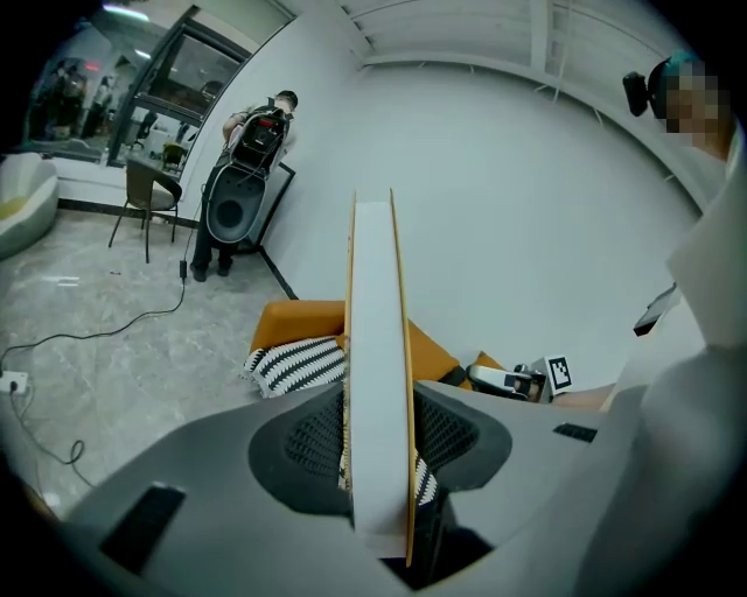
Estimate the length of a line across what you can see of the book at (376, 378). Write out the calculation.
Physical span ≈ 3.3 cm
Endpoints: (344, 378), (412, 378)
Span in pixels = 412 - 344 = 68 px
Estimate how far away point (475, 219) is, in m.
0.897
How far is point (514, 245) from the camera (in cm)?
80.5
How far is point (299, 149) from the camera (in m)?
1.585
